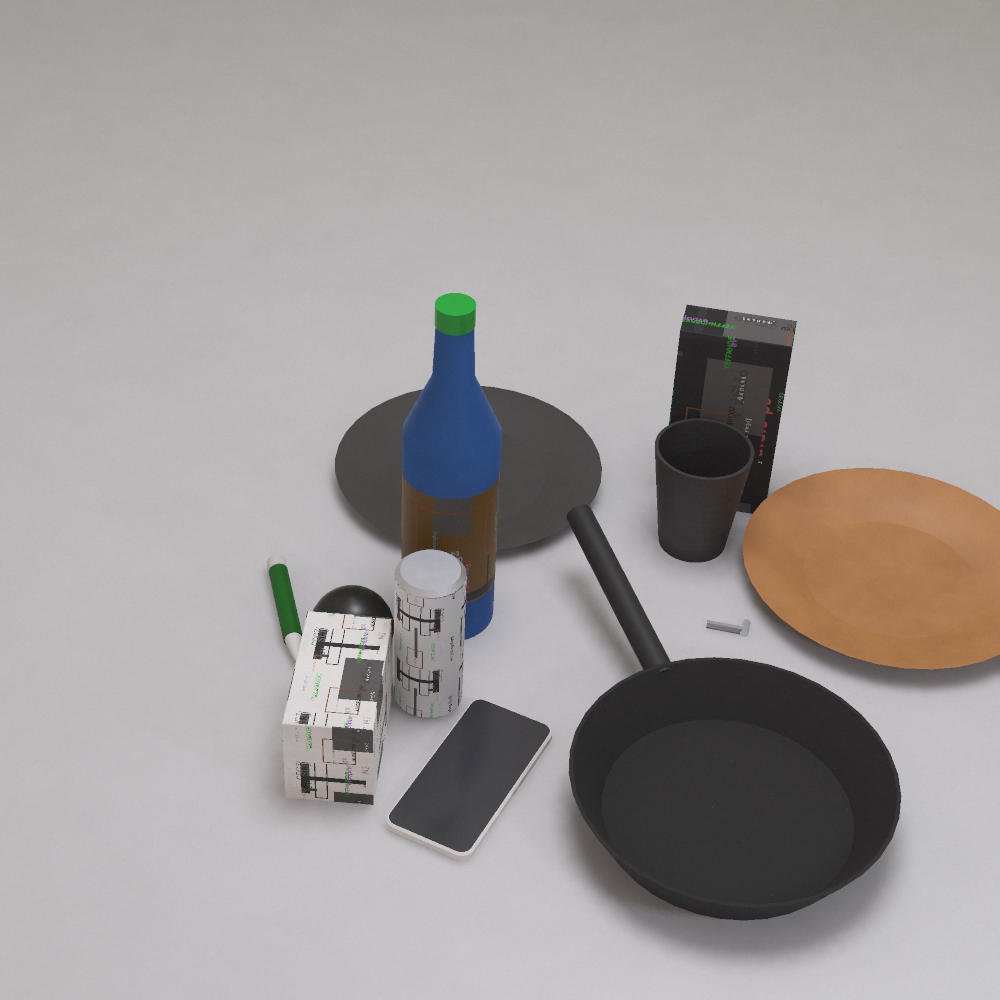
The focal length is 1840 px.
Q1. what is distance of point x=56, y=474 to the camera
Use feet.
A1. 5

Q2. How far into the scene is point x=193, y=282, counting from the camera? Use feet.
A2. 6

Q3. Checking: how far is point x=669, y=437 from my camera right now? Use feet.
A3. 5

Q4. distance from camera to the box at x=338, y=708? Use feet.
A4. 4

Q5. Let me know whether the hex key at x=730, y=627 is farther from the camera than 11 ft. Return a boolean.
A5. False

Q6. Is point x=883, y=773 at a shallower depth than the plate at x=881, y=566? Return a boolean.
A6. True

Q7. Where along the depth axis is the marker at x=285, y=603, counting from the camera? Use feet.
A7. 5

